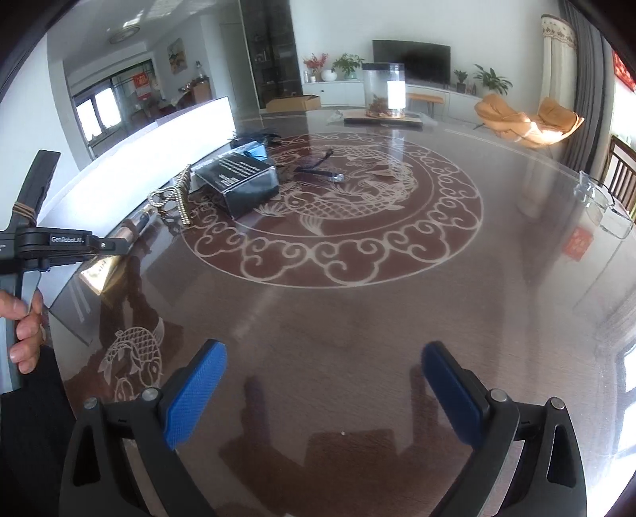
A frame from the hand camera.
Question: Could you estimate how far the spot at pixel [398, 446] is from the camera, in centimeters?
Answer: 9.3cm

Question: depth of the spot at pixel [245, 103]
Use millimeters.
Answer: 3573mm

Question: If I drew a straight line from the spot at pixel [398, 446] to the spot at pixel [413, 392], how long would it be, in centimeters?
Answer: 3.0cm

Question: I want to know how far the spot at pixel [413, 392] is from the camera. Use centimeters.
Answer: 11.0cm

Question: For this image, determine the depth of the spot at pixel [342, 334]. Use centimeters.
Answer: 13.8cm

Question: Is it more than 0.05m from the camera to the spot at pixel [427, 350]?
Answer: yes

